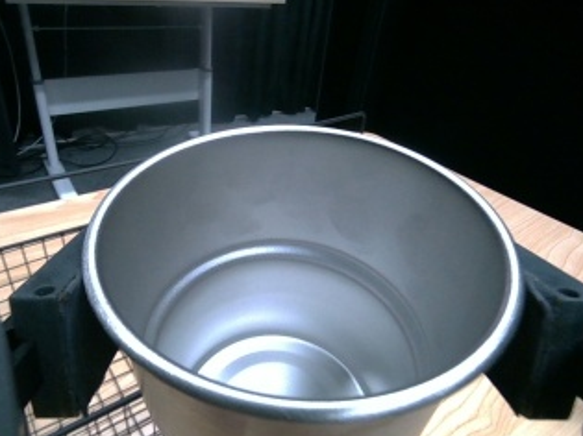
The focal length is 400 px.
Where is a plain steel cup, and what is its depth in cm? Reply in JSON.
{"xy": [302, 268], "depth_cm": 11.7}
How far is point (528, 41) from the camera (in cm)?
94.5
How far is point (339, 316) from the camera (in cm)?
11.7
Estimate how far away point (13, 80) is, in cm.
167.8
